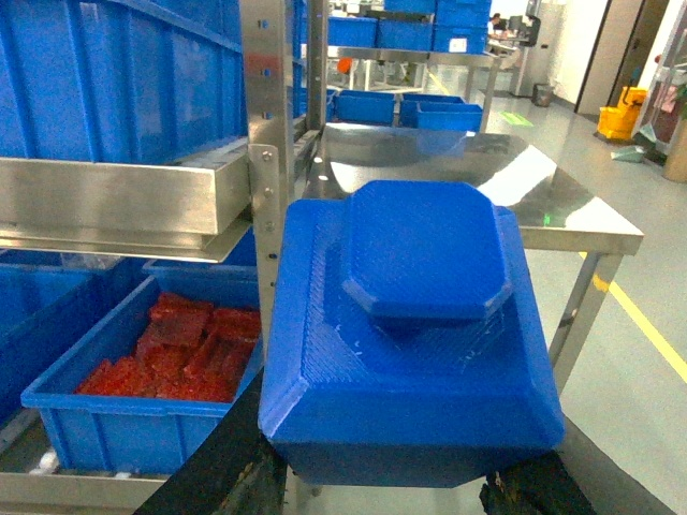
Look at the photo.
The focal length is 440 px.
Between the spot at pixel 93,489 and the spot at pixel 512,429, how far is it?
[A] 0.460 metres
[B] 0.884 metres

[B] 0.884 metres

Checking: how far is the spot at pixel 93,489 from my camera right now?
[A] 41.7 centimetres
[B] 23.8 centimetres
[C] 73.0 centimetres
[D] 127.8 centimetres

[C] 73.0 centimetres

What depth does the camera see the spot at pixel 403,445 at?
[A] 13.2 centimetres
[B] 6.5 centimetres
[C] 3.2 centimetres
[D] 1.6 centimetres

[B] 6.5 centimetres

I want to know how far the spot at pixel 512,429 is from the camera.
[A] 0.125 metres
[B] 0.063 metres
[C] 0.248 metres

[B] 0.063 metres

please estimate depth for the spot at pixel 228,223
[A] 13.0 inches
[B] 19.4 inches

[B] 19.4 inches

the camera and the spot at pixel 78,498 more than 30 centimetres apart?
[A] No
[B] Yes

[B] Yes

